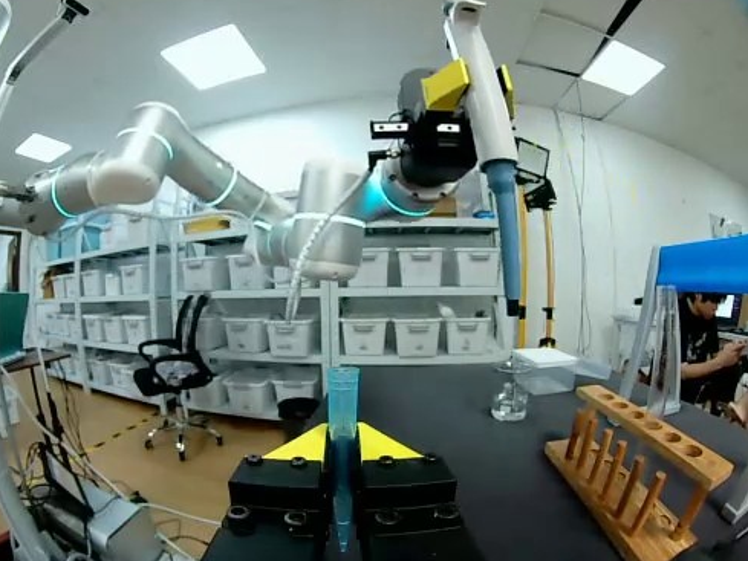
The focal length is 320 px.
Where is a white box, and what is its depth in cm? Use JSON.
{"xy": [418, 335], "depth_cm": 186.4}
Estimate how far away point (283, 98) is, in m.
2.359
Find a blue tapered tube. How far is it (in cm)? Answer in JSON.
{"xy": [499, 170], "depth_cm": 15.5}
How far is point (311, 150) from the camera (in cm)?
245.3
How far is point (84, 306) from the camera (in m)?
2.632
